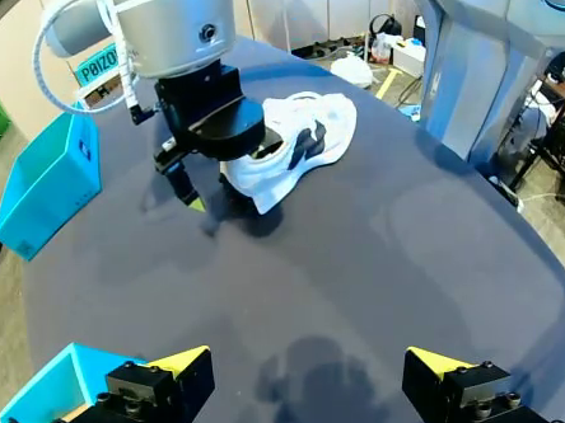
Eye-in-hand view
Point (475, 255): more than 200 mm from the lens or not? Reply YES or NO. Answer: YES
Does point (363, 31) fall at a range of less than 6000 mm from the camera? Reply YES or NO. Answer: YES
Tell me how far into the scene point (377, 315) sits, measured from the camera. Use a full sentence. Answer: The distance from the camera to point (377, 315) is 302 mm.
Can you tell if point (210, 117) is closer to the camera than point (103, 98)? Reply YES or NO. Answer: YES
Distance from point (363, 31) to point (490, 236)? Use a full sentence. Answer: The Euclidean distance from point (490, 236) to point (363, 31) measures 3024 mm.
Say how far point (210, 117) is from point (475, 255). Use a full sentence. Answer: The actual distance between point (210, 117) and point (475, 255) is close to 395 mm.
